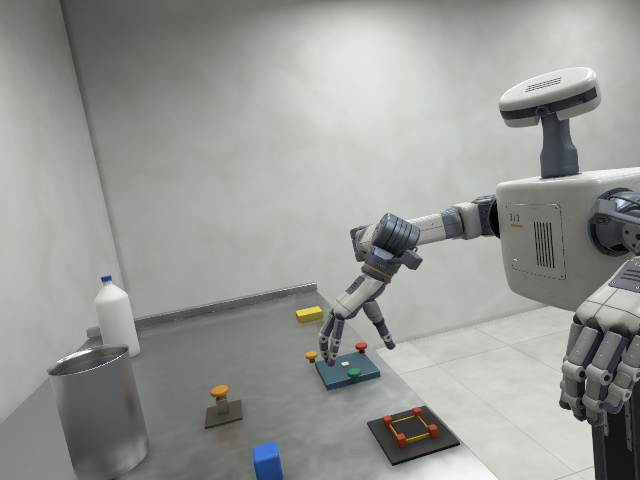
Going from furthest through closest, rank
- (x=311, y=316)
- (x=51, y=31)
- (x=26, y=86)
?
(x=51, y=31) → (x=26, y=86) → (x=311, y=316)

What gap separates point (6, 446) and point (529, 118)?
57.72 inches

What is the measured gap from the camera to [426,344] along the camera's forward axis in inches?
129.22

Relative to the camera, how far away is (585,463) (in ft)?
5.89

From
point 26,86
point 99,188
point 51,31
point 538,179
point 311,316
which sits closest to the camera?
point 538,179

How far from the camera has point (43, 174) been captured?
1.93 m

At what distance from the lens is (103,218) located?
8.842 ft

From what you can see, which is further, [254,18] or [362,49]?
[362,49]

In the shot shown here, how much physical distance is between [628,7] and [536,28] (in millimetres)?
981

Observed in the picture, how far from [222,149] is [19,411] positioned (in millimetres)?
2100

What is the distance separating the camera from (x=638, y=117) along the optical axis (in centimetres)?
370.4

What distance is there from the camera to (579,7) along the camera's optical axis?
346.1 cm

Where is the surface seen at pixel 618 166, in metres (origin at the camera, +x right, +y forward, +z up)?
(2.778, 3.707, 0.684)

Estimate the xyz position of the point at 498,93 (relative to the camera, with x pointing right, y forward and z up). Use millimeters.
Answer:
(1510, 3370, 1239)

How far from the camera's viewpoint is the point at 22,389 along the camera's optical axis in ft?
4.75

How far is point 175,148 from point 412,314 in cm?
229.6

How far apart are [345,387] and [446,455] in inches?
13.66

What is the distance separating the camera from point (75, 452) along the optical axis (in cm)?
80.6

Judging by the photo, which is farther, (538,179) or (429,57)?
(429,57)

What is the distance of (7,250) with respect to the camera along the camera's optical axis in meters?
1.51

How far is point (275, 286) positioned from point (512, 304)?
2.15 metres

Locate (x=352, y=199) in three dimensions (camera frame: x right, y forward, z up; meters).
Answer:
(0.259, 3.178, 0.323)

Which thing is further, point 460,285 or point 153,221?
point 460,285
